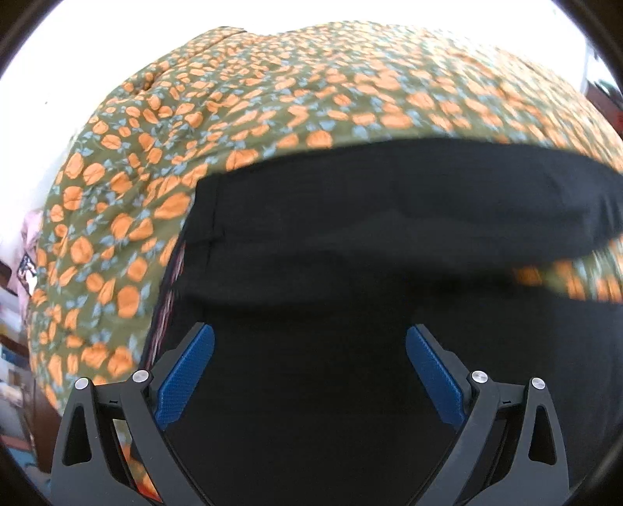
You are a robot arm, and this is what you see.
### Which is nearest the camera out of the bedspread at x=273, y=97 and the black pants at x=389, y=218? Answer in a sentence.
Looking at the bedspread at x=273, y=97 and the black pants at x=389, y=218, what sits nearer the lens is the black pants.

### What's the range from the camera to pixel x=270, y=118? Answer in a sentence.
In this image, the depth of pixel x=270, y=118 is roughly 34.5 cm.

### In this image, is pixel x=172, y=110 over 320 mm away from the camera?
yes

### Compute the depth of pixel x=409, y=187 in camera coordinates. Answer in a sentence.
The range from the camera to pixel x=409, y=187 is 20.4 cm.

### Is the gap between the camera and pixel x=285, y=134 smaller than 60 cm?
yes

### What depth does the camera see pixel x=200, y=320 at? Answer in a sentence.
The camera sees pixel x=200, y=320 at a depth of 18.2 cm.

